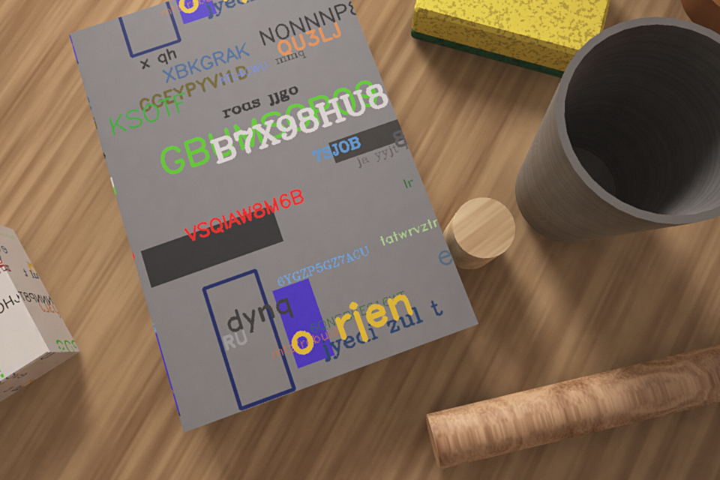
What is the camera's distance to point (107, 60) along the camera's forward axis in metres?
0.277

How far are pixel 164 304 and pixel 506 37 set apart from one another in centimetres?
21.2

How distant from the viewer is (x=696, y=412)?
27.4 centimetres

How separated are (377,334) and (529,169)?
0.101 metres

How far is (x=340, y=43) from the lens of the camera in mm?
277

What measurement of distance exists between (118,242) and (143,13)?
4.60 inches

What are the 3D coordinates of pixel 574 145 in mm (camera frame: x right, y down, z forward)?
(112, -49, 294)

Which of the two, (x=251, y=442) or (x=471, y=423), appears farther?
(x=251, y=442)

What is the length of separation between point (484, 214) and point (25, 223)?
0.235 metres

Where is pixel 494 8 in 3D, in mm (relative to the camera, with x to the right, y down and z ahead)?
(68, -117, 284)

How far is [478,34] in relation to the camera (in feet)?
0.949

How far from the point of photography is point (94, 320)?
28.5 centimetres

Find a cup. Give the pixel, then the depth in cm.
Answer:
(628, 136), 26.7 cm

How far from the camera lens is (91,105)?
27.2cm

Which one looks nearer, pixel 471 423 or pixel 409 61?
pixel 471 423

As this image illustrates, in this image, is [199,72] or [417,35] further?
[417,35]

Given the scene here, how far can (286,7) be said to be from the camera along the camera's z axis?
0.281m

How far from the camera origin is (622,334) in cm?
28.1
